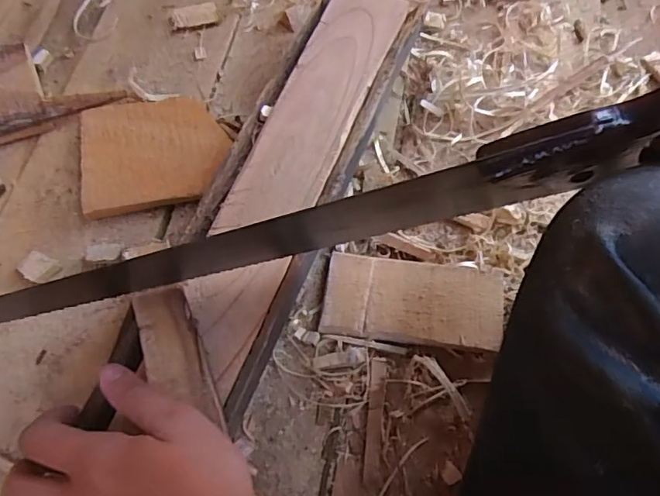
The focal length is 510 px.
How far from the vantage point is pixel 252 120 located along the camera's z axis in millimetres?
383

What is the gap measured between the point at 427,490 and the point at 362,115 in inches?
10.51

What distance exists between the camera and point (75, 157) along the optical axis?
0.417 metres

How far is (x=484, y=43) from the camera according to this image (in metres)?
0.485

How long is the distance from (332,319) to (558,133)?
203 mm

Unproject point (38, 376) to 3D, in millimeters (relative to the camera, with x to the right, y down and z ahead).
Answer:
(-199, 88, 352)

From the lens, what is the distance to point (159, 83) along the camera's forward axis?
0.449 meters

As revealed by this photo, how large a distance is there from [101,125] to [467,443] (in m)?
0.365

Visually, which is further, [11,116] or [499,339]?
[11,116]

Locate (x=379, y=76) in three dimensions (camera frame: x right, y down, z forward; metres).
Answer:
(0.038, -0.131, 0.393)

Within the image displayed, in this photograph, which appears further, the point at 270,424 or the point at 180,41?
the point at 180,41

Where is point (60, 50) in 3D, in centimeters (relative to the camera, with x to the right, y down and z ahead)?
(-24.1, -17.7, 46.1)

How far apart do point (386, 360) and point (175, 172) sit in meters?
0.212

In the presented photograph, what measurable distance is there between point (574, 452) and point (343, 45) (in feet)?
1.046

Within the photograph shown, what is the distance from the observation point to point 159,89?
448mm

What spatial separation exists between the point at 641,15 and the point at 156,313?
535 mm

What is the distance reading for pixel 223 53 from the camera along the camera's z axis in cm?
46.7

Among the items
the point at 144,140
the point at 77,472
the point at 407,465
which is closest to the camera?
the point at 77,472

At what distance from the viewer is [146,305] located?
0.312 metres

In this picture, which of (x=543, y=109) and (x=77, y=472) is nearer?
(x=77, y=472)

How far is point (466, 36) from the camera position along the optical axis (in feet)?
1.612

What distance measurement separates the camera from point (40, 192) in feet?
1.325

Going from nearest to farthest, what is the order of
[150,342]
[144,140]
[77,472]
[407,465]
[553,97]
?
[77,472]
[150,342]
[407,465]
[144,140]
[553,97]
